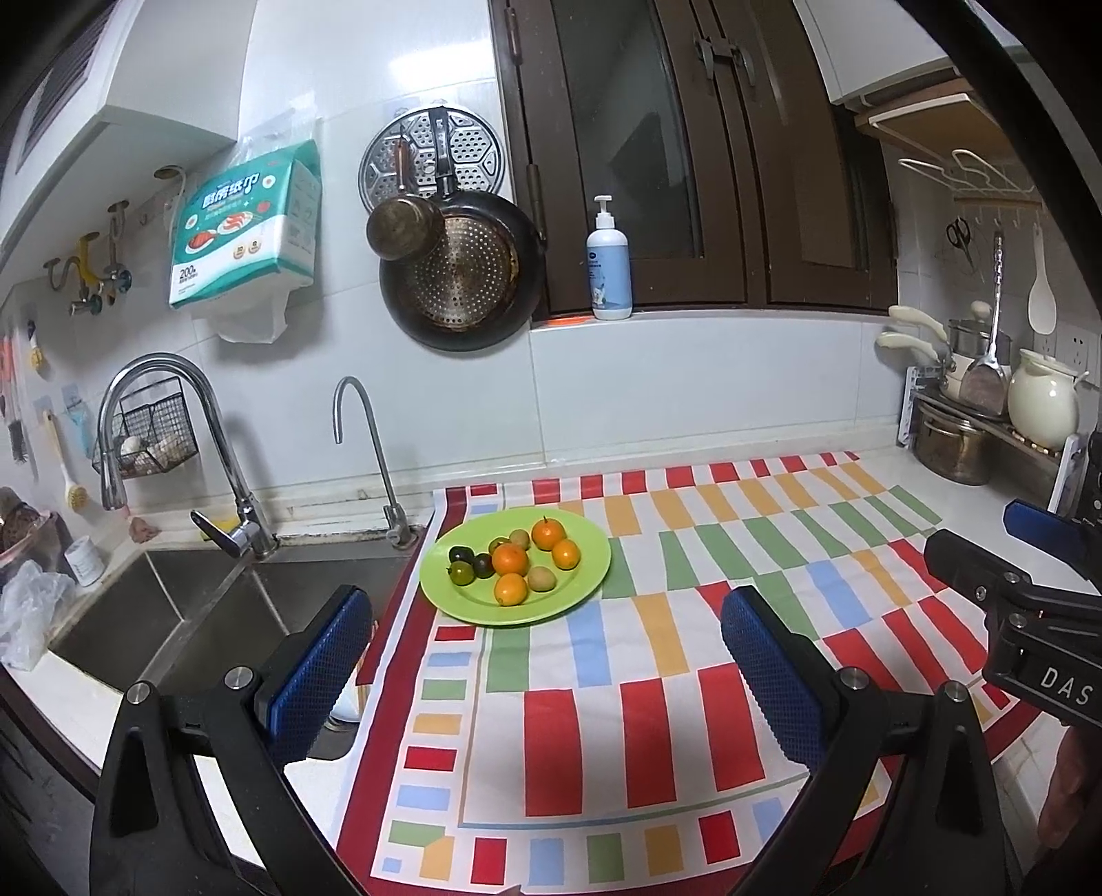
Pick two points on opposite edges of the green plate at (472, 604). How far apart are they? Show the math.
True size ≈ 21.7 cm
Edge pixels: (423, 589), (608, 544)
Size in pixels = sqrt((608 - 423)^2 + (589 - 544)^2) = 190 px
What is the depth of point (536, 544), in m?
0.50
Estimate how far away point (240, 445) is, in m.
0.63
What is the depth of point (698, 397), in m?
0.62
